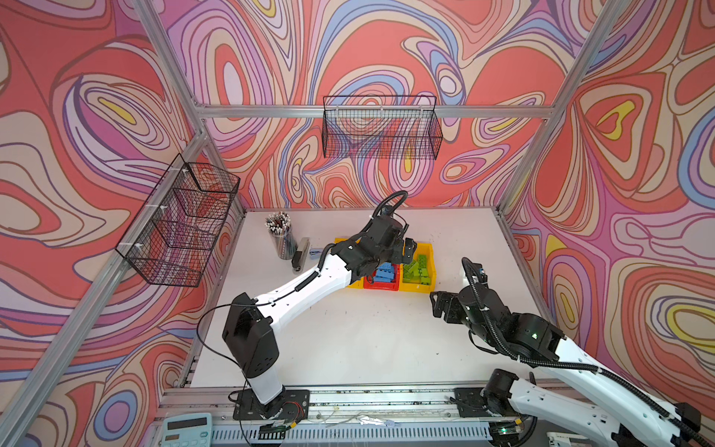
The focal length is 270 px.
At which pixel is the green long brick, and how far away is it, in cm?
(422, 259), 104.1 cm
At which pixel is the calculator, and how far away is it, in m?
(193, 430), 0.689 m
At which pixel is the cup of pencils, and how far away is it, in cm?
(278, 225), 94.0 cm
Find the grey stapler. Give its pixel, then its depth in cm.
(298, 259), 100.4 cm
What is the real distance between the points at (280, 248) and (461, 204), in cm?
84.5
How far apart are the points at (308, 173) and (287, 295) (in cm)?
76.9
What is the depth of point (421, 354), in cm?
84.0
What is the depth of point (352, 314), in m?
0.921
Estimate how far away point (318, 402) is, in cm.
76.0
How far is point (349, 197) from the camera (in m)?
1.247
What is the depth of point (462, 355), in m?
0.836
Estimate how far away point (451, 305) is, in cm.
63.2
